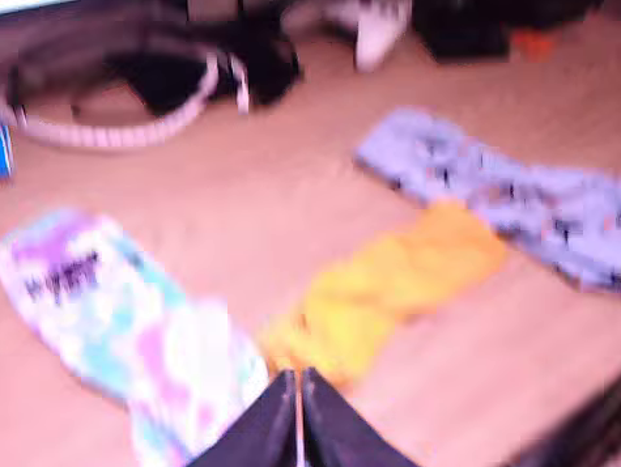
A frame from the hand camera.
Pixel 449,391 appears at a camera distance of 372 millimetres.
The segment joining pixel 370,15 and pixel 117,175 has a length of 357 millimetres.
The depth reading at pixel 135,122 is 589 millimetres.
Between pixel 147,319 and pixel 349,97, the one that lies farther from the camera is pixel 349,97.
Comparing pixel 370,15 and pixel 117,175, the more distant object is pixel 370,15.
